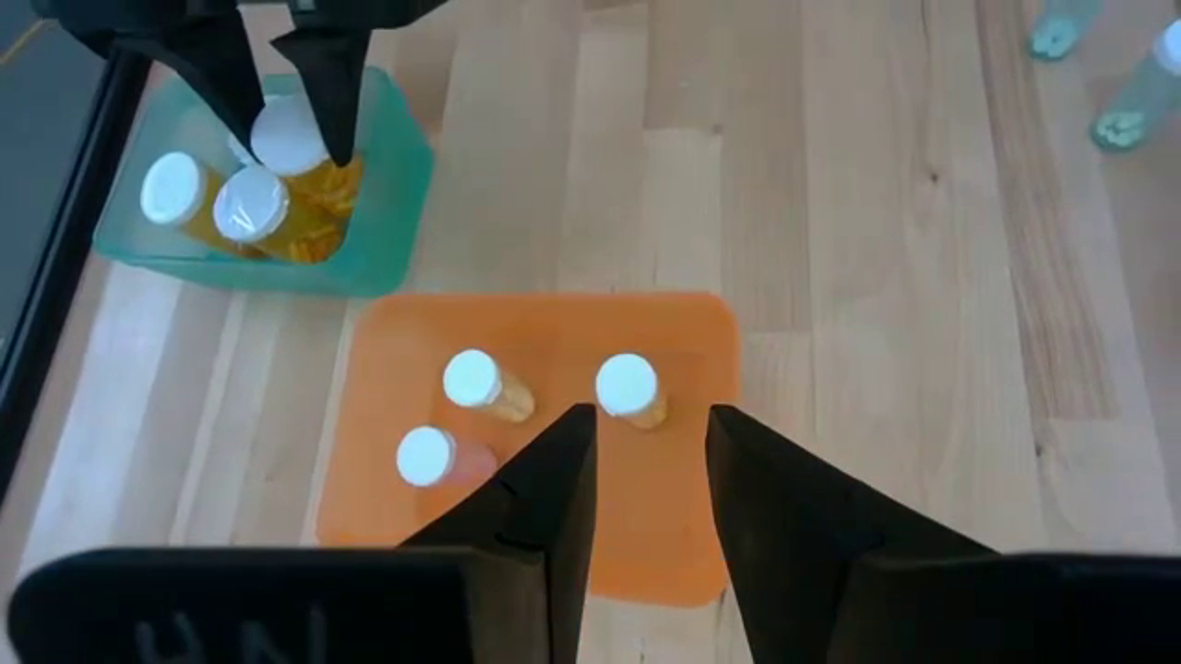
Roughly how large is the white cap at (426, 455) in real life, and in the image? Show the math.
Physical size ≈ 2.6 cm
Edges: (426, 426), (426, 486)
Apparent size = 486 - 426 = 60 px
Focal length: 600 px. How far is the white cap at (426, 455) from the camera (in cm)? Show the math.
Distance = focal length · physical size / apparent size = 600 · 2.6 / 60 = 26.0 cm
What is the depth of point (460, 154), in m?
0.404
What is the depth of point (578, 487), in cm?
8.0
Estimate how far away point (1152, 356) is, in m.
0.272
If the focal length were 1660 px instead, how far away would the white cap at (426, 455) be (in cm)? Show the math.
Distance = focal length · physical size / apparent size = 1660 · 2.6 / 60 = 71.9 cm
